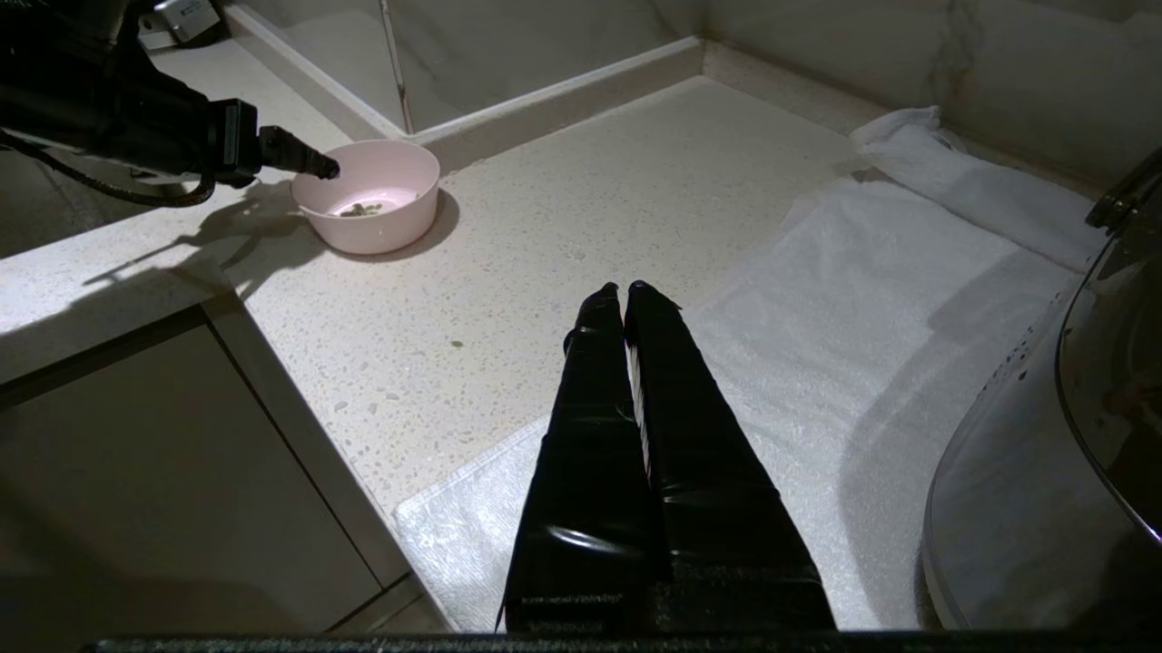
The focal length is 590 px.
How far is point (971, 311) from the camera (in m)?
0.420
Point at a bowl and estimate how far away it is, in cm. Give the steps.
Location: (388, 170)
Edges: (292, 197), (436, 197)
Apparent size = 436 - 292 = 144 px
True size ≈ 11.9 cm
Depth = focal length × true size / apparent size = 590 × 11.9 / 144 = 48.8 cm
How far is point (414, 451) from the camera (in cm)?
35.3
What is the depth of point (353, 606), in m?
0.964
